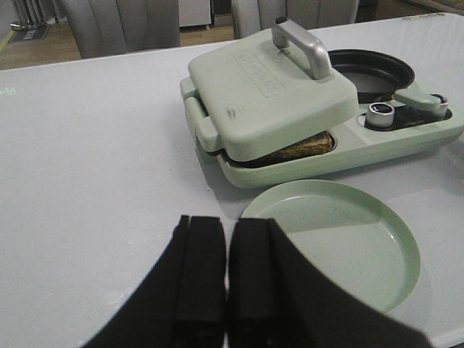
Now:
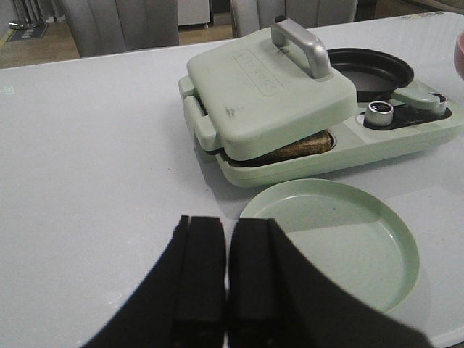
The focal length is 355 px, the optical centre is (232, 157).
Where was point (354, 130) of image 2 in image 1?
[355, 131]
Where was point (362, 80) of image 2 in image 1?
[362, 82]
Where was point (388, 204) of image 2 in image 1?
[389, 204]
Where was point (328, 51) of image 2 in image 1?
[329, 53]
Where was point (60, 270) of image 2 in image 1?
[62, 270]
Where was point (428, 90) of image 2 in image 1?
[429, 92]
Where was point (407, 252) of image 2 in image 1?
[407, 253]
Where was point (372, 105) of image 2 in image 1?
[373, 106]
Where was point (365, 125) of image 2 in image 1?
[365, 126]
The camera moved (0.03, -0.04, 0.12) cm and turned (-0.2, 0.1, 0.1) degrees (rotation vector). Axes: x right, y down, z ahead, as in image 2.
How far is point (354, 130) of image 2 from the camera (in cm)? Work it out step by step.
In image 1: (355, 131)
Lens distortion: small
Without the rotation = (355, 131) rotated by (0.2, -0.1, -0.1) degrees = (354, 130)
Parallax in x = 354 - 354 = 0 px, too small to triangulate
Depth ≈ 46.0 cm
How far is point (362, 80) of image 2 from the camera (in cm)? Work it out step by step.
In image 1: (362, 82)
Lens distortion: small
Without the rotation = (362, 82) rotated by (0.2, -0.1, -0.1) degrees = (361, 81)
Parallax in x = 361 - 362 = -1 px, too small to triangulate
Depth ≈ 58.2 cm
